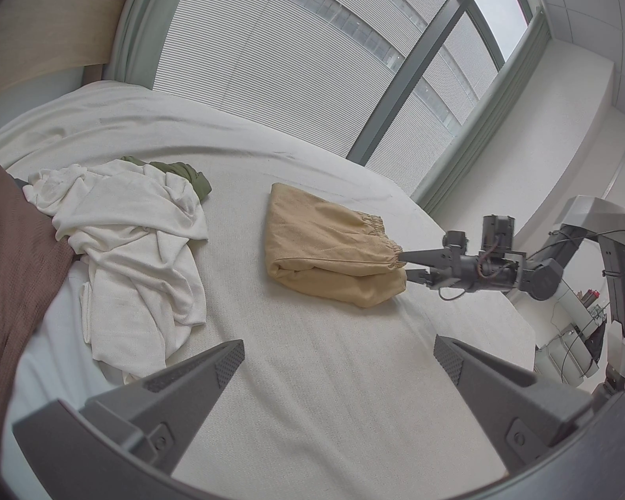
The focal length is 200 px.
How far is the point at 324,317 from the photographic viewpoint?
0.267m

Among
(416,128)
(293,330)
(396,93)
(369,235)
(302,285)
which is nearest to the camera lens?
(293,330)

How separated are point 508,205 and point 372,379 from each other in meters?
2.030

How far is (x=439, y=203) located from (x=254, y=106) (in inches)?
70.86

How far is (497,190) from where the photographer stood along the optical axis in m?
1.356

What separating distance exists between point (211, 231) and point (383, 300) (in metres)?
0.285

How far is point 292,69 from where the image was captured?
882mm

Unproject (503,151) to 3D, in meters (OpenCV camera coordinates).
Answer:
(1.738, -0.894, 1.260)

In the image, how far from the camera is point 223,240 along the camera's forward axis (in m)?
0.279

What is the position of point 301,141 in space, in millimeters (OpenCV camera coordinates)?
(-70, -589, 1026)

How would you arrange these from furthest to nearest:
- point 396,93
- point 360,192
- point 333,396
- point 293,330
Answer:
point 396,93 → point 360,192 → point 293,330 → point 333,396

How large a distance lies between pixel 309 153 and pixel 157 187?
0.774 metres

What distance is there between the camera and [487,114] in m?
1.135

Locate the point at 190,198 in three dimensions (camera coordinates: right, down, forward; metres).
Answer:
(-0.165, -0.067, 0.251)

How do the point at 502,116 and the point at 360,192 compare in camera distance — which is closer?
the point at 360,192

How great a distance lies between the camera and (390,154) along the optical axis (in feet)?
4.523

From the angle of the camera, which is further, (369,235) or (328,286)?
(369,235)

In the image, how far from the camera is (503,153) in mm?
1267

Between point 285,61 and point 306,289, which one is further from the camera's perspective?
point 285,61

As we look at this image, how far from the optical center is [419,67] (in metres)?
0.902

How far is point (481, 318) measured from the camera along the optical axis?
1.497 ft

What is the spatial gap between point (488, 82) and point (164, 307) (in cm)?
233.1

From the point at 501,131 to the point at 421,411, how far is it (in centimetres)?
233.8
